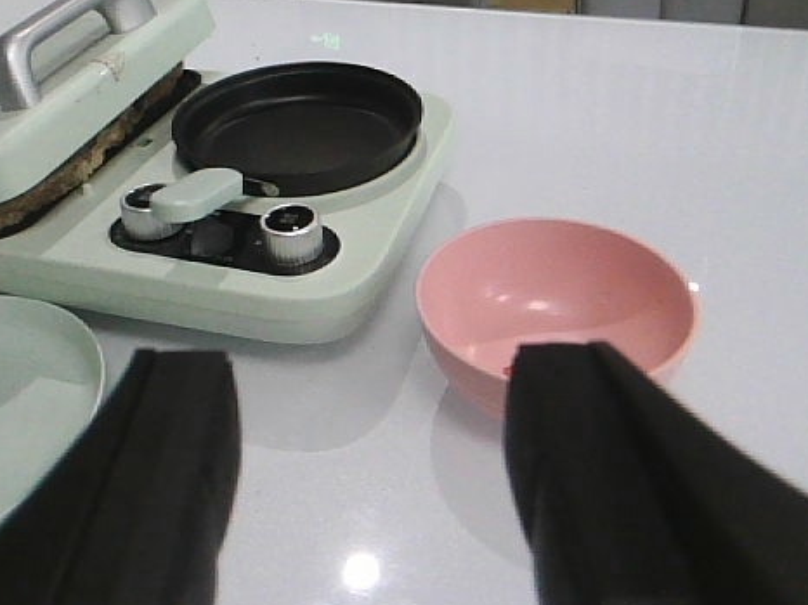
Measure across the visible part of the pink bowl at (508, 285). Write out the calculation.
Real size ≈ 12.8 cm
Edges: (427, 331), (684, 281)
Apparent size = sqrt((684 - 427)^2 + (331 - 281)^2) = 262 px
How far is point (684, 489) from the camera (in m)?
0.077
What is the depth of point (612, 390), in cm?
9.9
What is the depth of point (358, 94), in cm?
61.1
